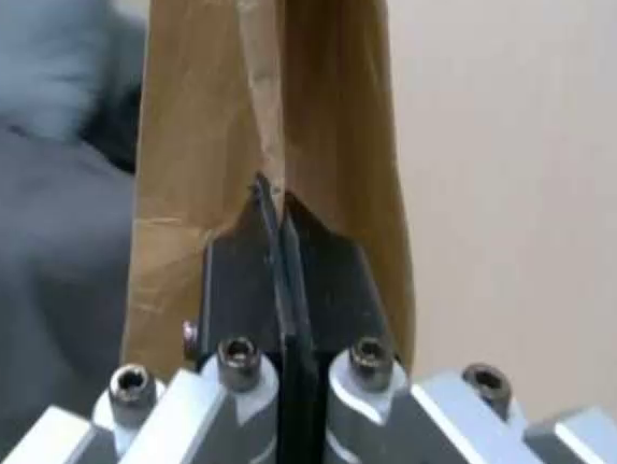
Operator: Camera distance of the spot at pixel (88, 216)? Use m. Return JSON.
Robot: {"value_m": 0.762}
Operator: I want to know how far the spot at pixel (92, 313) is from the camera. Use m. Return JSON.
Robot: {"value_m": 0.718}
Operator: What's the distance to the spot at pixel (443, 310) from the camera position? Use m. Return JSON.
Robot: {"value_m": 1.071}
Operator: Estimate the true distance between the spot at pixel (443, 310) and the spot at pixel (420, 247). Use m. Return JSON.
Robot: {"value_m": 0.102}
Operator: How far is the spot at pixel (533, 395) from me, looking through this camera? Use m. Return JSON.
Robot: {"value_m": 0.980}
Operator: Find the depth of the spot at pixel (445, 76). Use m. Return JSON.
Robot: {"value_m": 1.052}
